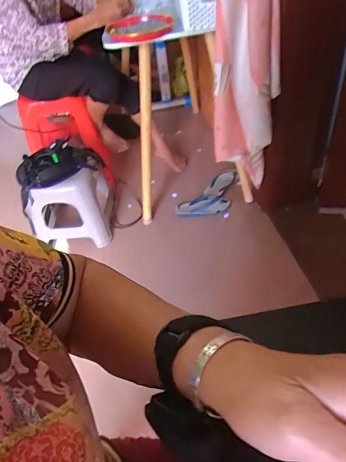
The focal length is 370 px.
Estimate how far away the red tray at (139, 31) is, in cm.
120.0
